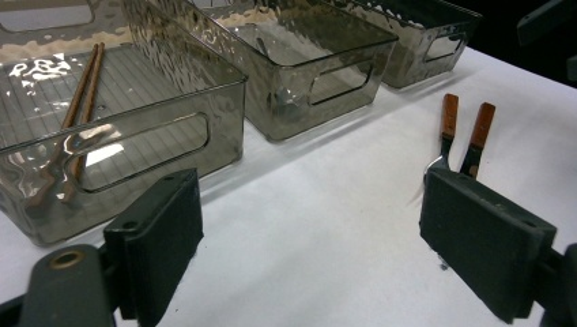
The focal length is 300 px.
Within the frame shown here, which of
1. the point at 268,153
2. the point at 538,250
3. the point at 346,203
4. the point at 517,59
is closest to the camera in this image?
the point at 538,250

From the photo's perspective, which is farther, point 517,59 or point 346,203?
point 517,59

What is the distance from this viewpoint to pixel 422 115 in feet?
1.121

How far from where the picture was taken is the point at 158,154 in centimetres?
24.3

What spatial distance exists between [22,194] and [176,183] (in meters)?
0.118

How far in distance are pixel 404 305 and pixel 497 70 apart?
1.491 ft

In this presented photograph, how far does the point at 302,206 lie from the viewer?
226mm

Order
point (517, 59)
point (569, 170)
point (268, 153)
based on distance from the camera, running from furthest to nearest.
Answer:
point (517, 59) → point (569, 170) → point (268, 153)

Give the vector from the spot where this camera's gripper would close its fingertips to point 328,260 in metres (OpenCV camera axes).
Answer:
(0.017, 0.057, 0.082)

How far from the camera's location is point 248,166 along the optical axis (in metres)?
0.249

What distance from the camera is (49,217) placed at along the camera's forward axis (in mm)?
165

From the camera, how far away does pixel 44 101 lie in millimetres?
274

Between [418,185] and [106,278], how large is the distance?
0.247 metres

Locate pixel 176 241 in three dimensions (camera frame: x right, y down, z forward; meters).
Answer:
(-0.030, 0.021, 0.079)

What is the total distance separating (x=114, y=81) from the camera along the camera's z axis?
31.1 cm

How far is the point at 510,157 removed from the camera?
0.998 feet

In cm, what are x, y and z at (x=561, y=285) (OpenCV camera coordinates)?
(5.5, 2.4, 5.9)

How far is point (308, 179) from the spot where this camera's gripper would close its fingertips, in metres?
0.133

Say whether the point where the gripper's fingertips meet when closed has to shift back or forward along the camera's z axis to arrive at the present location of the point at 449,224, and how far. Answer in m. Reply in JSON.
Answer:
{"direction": "back", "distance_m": 0.029}

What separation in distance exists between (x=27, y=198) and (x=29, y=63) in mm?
254

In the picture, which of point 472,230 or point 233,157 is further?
point 233,157

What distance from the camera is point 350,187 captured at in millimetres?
246

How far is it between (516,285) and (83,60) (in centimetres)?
41.7

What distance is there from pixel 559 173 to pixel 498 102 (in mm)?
129

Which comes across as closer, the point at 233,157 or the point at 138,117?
the point at 138,117

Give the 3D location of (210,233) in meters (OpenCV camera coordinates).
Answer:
(-0.053, 0.047, 0.199)

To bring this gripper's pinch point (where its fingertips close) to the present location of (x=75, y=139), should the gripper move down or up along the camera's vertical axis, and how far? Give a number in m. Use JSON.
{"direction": "up", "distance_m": 0.020}
